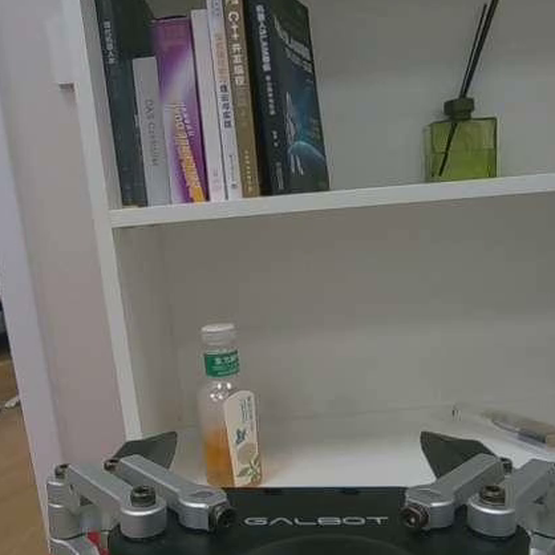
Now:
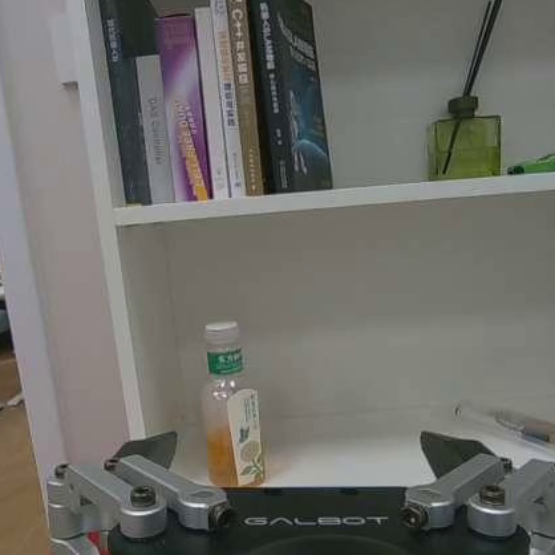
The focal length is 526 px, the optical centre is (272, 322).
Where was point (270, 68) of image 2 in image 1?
[266, 70]
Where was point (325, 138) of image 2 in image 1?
[322, 140]
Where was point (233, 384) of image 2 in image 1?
[229, 385]
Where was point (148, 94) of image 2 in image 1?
[144, 96]
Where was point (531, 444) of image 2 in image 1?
[528, 445]
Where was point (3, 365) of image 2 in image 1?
[0, 367]
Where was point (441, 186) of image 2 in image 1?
[439, 188]
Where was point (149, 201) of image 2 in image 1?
[145, 202]
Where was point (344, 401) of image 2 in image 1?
[341, 403]
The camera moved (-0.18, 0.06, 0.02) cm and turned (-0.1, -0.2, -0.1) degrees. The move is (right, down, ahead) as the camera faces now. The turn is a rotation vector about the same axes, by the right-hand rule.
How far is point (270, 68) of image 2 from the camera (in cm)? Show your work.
Same point in image 1: (266, 70)
Lens distortion: small
With the camera's turn undone = (266, 70) rotated by (0.1, 0.2, 0.1) degrees = (268, 69)
Parallax in x = 268 - 270 = -2 px, too small to triangulate
Depth ≈ 56.8 cm
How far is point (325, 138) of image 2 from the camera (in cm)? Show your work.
Same point in image 1: (322, 140)
Lens distortion: small
With the camera's turn undone = (322, 140) rotated by (0.1, 0.2, 0.1) degrees = (324, 139)
Parallax in x = 324 - 325 = -1 px, too small to triangulate
Depth ≈ 74.5 cm
